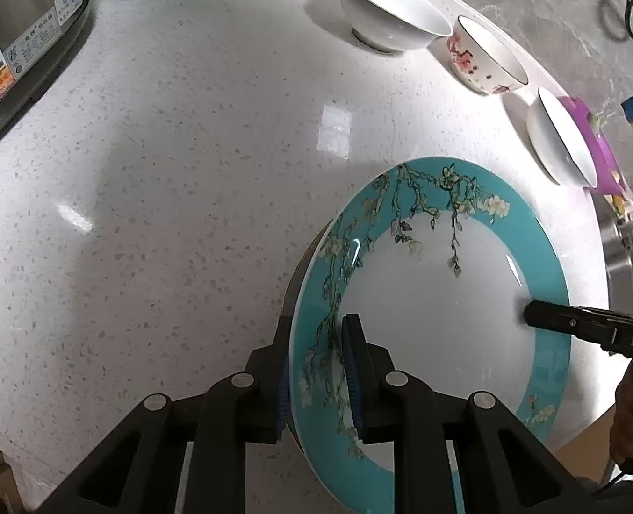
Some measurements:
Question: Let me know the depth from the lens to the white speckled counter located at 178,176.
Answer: approximately 15.0 centimetres

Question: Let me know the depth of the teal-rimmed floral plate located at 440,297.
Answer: approximately 17.4 centimetres

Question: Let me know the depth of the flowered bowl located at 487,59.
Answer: approximately 22.8 centimetres

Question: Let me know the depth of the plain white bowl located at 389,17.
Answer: approximately 18.3 centimetres

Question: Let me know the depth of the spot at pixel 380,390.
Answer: approximately 7.6 centimetres

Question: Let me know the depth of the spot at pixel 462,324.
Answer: approximately 17.7 centimetres

